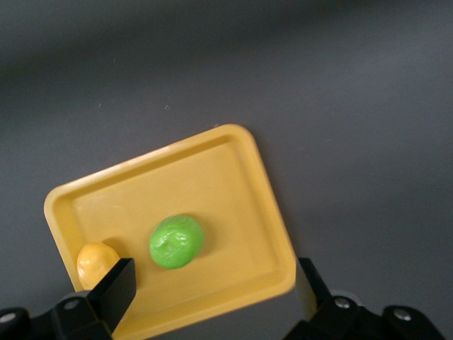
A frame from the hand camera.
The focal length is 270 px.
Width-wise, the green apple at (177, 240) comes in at 7.8 cm.
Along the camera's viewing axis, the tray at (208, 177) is 42.9 cm out.
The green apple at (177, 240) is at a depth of 37.3 cm.
